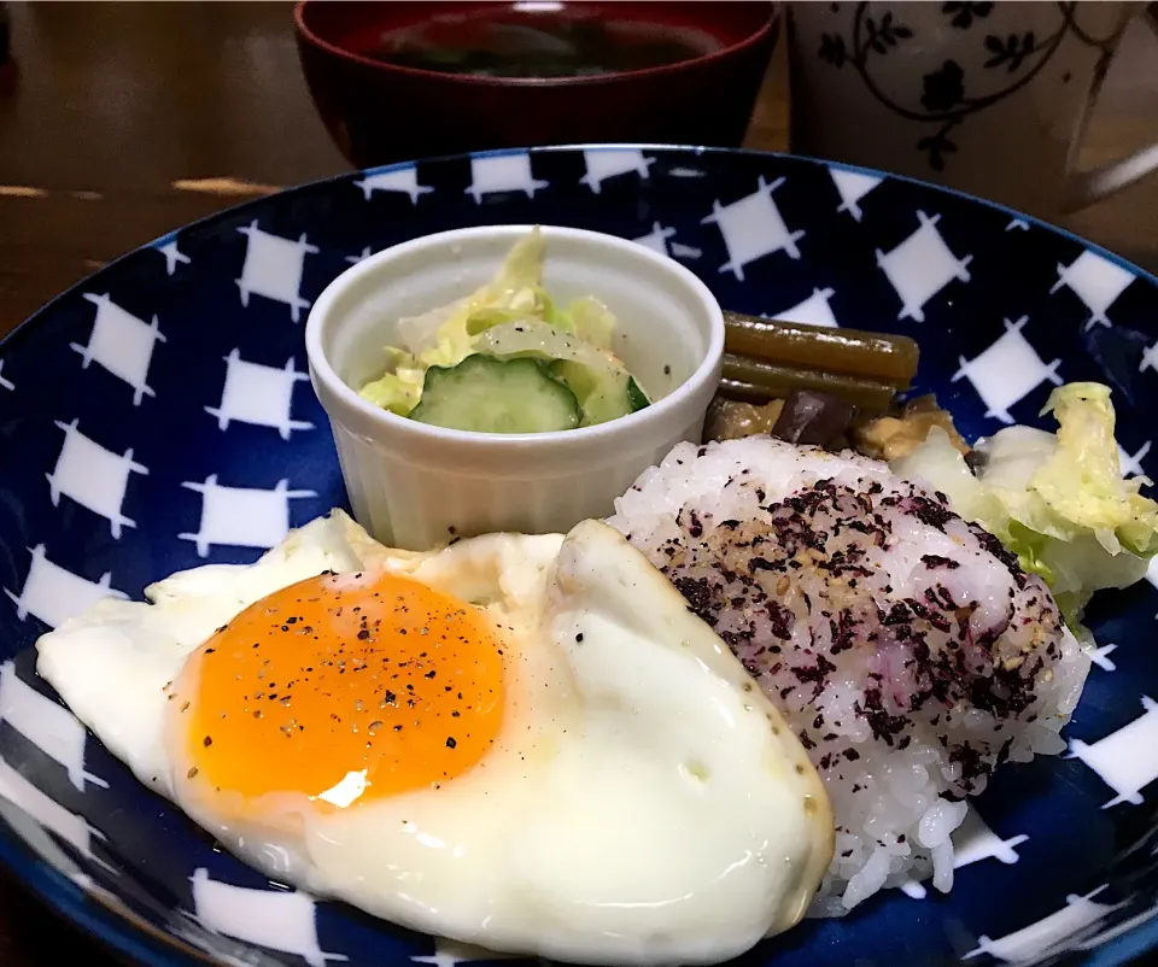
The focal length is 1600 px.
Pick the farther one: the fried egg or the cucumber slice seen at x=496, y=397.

The cucumber slice.

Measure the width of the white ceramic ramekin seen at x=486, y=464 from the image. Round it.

About 0.07 m.

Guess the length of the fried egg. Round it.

About 0.11 m.

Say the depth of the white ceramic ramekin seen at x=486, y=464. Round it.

About 0.26 m.

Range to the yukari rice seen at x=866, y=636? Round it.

About 0.23 m.

